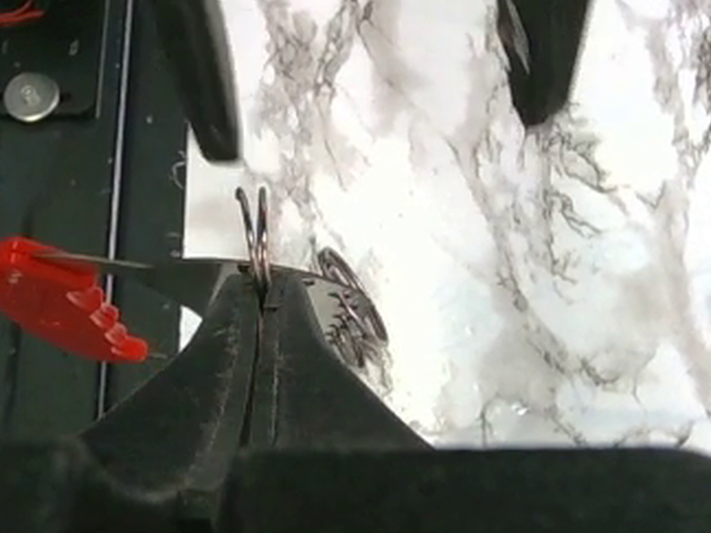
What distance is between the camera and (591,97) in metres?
0.488

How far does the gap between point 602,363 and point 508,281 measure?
6.0 centimetres

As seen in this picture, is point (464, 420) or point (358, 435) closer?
point (358, 435)

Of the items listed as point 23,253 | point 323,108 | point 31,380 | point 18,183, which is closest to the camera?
point 23,253

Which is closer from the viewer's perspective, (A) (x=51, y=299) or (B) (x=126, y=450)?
(B) (x=126, y=450)

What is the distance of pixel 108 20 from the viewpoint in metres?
0.475

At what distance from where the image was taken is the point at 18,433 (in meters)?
0.407

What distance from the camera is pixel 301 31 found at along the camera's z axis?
487 millimetres

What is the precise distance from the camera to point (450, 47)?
0.491 metres

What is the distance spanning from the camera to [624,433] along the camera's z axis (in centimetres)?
43.2

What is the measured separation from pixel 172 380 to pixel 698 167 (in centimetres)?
44.0

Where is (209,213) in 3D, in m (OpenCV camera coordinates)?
(-0.077, -0.028, 0.448)

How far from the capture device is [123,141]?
46.1 cm

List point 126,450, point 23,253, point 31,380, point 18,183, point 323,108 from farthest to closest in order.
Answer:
1. point 323,108
2. point 18,183
3. point 31,380
4. point 23,253
5. point 126,450

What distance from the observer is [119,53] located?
1.551 feet

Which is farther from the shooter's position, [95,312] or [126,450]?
[95,312]

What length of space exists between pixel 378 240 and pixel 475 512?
419 millimetres

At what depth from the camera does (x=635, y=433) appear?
0.432m

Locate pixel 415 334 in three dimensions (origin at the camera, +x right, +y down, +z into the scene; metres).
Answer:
(0.029, 0.033, 0.438)

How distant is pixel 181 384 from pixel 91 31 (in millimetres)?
423

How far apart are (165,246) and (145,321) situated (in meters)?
0.041

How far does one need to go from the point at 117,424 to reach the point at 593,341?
0.386m

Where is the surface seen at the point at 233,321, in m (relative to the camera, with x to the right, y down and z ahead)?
(-0.017, 0.007, 0.118)
